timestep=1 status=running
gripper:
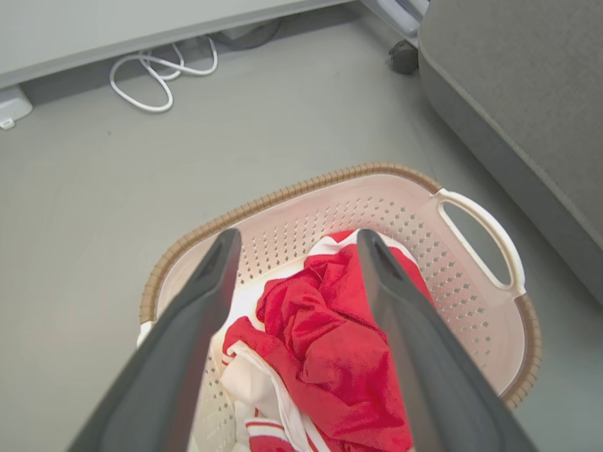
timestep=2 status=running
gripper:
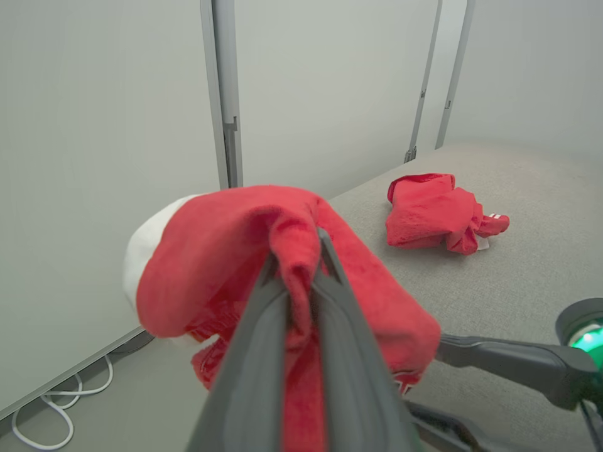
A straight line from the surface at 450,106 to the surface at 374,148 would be 399 mm long.
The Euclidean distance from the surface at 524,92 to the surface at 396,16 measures 550 mm.
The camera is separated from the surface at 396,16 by 1000 mm.
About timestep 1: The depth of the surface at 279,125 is 526 mm.
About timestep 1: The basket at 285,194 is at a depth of 280 mm.
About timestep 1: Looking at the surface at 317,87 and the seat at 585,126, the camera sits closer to the seat at 585,126.
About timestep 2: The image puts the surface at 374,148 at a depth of 1250 mm.
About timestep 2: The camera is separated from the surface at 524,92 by 1075 mm.
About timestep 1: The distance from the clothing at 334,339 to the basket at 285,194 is 132 mm.
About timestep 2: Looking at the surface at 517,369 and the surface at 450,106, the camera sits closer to the surface at 517,369.
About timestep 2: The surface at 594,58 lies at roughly 898 mm from the camera.
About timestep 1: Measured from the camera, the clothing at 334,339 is 257 mm away.
